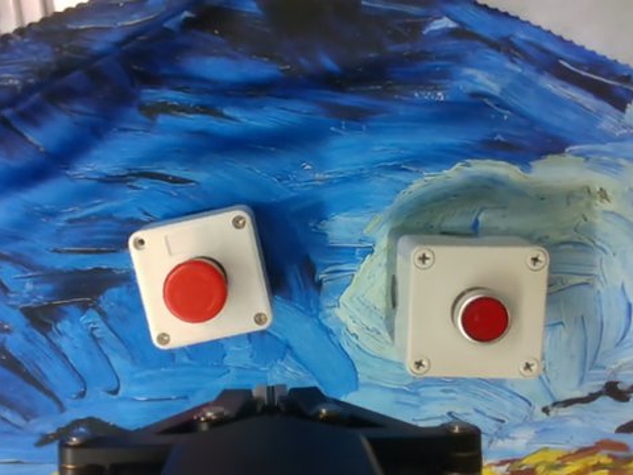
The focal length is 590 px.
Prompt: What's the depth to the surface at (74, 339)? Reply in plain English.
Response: 41.2 cm, roughly.

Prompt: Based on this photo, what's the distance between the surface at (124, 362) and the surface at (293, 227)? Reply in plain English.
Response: Just about 15.3 cm.

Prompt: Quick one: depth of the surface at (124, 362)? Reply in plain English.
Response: Looks like 41.4 cm.

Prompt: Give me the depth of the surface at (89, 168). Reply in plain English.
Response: Around 39.1 cm.

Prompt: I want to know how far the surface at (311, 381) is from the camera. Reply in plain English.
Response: It's roughly 42.3 cm from the lens.

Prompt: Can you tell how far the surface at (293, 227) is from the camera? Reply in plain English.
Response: The depth is 40.5 cm.

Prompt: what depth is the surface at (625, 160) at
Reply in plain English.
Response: Its depth is about 40.6 cm.

